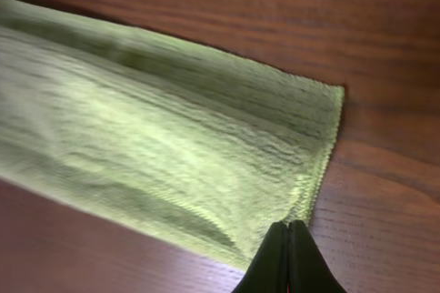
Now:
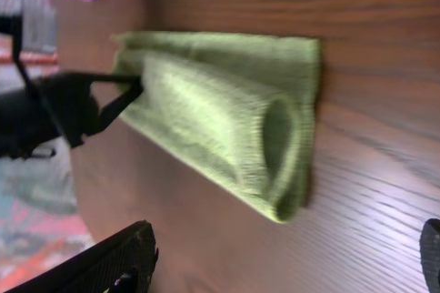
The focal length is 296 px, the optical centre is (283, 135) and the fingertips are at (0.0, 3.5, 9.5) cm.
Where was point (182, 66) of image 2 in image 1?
[116, 78]
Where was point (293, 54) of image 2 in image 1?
[314, 96]
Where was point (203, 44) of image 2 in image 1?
[141, 45]
